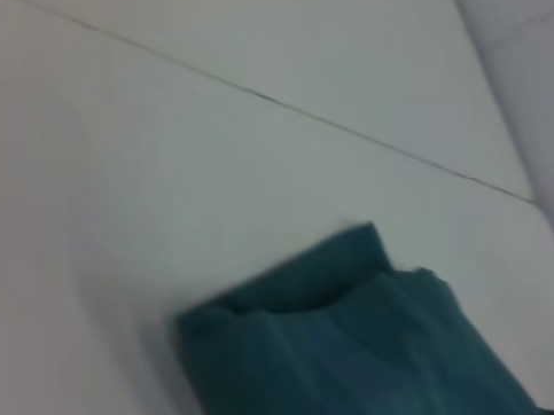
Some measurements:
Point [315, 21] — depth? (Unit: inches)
About 22.3 in.

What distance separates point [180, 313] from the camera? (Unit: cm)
About 30.8 cm.

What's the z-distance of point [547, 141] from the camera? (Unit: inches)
About 32.4 in.

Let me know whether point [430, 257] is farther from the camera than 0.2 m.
Yes.

